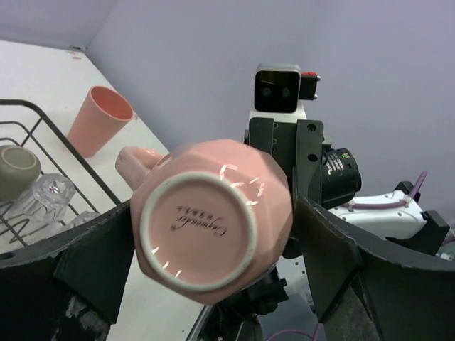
Facing the same way as the lens, would the grey-olive cup be off to your right or left? Left.
With left and right reversed by mistake, which of the grey-olive cup or the mug would be picked as 'the one on the left'? The mug.
Rotate this image 180 degrees: would the grey-olive cup then appear higher than the mug? No.
If the two objects were slid sideways until they lined up along the camera's line of sight, which would block the other from view, the mug or the grey-olive cup? The mug.
